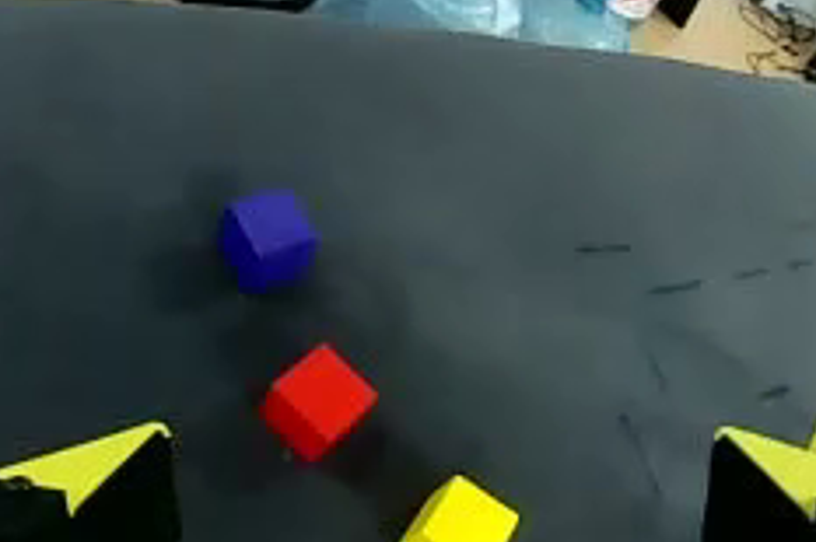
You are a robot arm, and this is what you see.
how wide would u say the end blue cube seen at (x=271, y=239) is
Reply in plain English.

Measured across, the end blue cube seen at (x=271, y=239) comes to 1.5 inches.

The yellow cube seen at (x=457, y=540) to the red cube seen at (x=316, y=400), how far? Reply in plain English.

As the crow flies, the yellow cube seen at (x=457, y=540) to the red cube seen at (x=316, y=400) is 2.9 inches.

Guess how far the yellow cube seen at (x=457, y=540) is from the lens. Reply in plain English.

The camera's distance to the yellow cube seen at (x=457, y=540) comes out to 9.6 inches.

